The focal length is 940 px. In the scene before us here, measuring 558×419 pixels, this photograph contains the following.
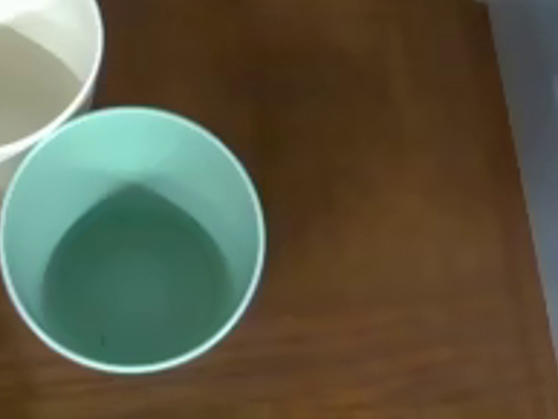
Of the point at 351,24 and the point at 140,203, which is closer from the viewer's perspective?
the point at 140,203

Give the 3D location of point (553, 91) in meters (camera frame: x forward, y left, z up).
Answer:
(0.338, -0.098, 0.043)

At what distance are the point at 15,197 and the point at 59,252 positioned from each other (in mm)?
60

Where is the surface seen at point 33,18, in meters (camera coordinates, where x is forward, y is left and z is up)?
(0.326, 0.087, 0.067)

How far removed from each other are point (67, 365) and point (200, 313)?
5.1 cm

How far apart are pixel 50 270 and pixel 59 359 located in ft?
0.118

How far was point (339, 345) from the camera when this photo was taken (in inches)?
13.85

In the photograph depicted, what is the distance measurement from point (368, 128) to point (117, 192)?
0.109 metres

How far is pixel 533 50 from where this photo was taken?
13.66 inches

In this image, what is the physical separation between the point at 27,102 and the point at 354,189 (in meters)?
0.131

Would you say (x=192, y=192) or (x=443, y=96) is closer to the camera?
(x=192, y=192)

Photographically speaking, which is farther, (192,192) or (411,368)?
(411,368)

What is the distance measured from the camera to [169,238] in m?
0.346

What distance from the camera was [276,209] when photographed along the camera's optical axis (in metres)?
0.365

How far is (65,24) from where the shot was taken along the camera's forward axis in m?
0.319

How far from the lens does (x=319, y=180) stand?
0.370 m

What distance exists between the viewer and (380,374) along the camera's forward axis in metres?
0.350

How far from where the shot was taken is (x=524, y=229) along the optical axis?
37.4 cm

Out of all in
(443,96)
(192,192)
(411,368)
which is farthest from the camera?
(443,96)

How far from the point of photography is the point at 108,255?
0.342m

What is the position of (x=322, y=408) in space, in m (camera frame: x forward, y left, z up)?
(0.344, -0.015, -0.072)

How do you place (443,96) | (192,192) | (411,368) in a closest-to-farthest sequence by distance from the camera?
(192,192), (411,368), (443,96)

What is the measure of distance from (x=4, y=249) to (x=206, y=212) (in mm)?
80
